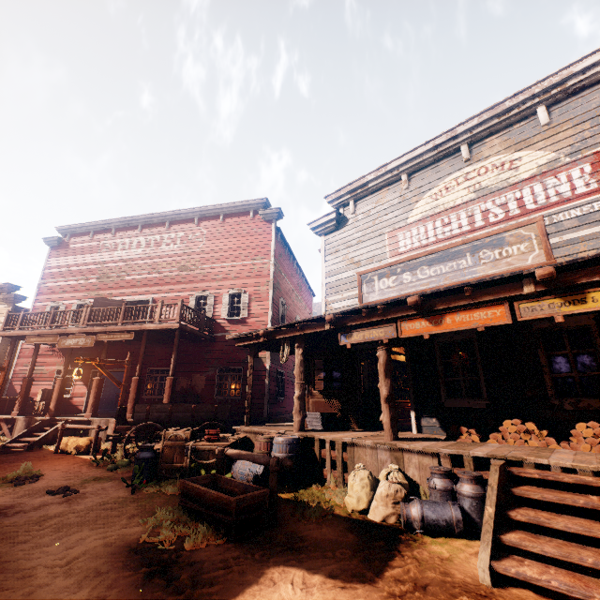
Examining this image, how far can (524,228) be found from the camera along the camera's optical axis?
5074 millimetres

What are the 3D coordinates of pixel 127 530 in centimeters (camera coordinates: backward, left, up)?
(-430, 248, -330)

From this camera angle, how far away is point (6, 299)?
19.4 m

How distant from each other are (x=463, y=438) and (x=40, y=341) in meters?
17.4

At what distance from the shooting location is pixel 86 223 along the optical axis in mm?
20016

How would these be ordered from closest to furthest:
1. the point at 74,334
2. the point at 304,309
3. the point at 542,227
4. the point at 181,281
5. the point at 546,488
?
the point at 546,488
the point at 542,227
the point at 74,334
the point at 181,281
the point at 304,309

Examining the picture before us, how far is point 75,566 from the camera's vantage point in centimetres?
335

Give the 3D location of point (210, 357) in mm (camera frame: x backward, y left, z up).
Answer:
(-15383, 4591, -2956)

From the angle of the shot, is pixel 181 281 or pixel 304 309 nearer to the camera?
pixel 181 281

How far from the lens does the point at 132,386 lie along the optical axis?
12.7 meters

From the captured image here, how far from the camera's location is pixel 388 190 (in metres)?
9.65

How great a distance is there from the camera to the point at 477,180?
7.79 meters

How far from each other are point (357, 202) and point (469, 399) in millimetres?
6976

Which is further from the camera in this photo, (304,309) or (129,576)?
(304,309)

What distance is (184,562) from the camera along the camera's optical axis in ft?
11.3

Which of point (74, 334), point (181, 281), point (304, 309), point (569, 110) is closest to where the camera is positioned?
point (569, 110)

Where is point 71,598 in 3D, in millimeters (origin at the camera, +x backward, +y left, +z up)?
(-2826, 2151, -2813)

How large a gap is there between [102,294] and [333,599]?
1994cm

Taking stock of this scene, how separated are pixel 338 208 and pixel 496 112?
5096 mm

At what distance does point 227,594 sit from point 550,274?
564 cm

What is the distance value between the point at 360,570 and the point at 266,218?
52.6 ft

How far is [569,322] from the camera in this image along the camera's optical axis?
19.3 ft

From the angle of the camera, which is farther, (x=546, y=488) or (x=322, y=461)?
(x=322, y=461)
